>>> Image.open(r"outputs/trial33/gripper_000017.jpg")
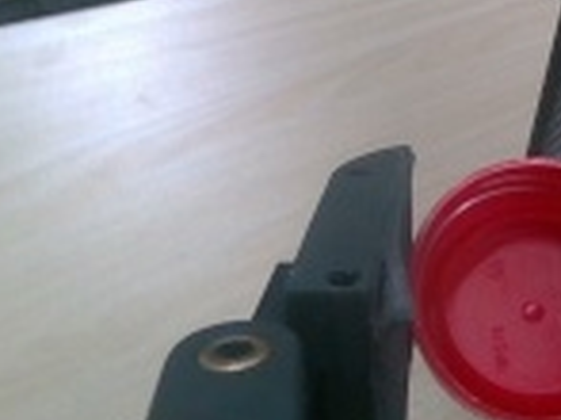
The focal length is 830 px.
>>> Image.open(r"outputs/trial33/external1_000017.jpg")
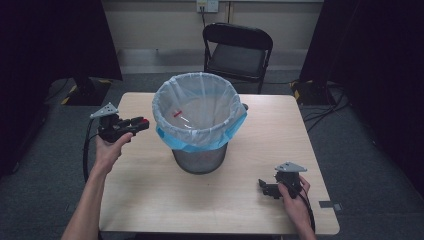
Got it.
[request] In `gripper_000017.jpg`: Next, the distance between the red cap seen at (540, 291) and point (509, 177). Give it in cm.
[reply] 1.3
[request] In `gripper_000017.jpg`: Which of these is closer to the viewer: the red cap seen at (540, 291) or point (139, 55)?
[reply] red cap seen at (540, 291)
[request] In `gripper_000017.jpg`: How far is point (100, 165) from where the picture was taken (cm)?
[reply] 35.3
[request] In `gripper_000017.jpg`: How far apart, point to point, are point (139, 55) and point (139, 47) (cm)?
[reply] 0.7
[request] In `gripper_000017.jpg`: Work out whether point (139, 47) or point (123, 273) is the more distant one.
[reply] point (139, 47)
